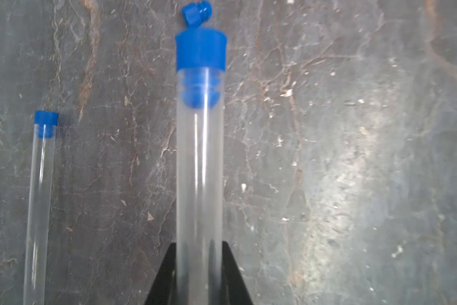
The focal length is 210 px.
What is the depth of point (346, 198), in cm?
14.0
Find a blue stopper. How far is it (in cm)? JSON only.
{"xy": [46, 117], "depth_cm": 16.9}
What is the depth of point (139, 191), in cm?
16.4
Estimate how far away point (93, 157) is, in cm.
17.3
